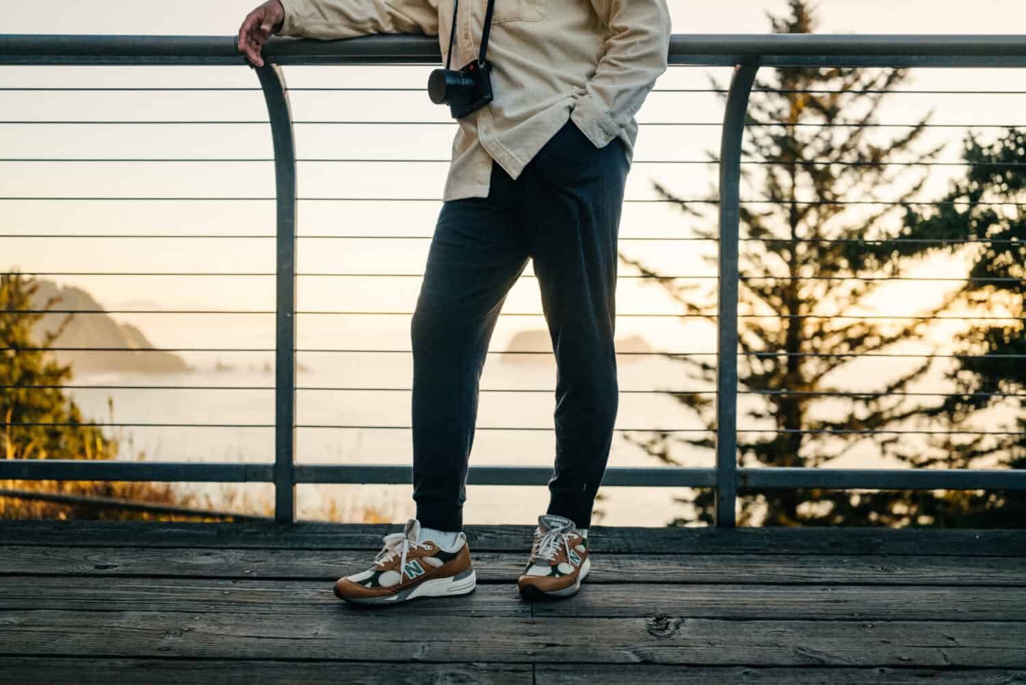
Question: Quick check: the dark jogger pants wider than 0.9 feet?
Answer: yes

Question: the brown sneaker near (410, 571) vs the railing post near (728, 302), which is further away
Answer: the railing post

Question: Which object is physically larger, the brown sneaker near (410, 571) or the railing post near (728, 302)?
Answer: the railing post

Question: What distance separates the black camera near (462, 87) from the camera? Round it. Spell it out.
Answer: eight feet

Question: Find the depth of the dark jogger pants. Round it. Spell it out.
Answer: eight feet

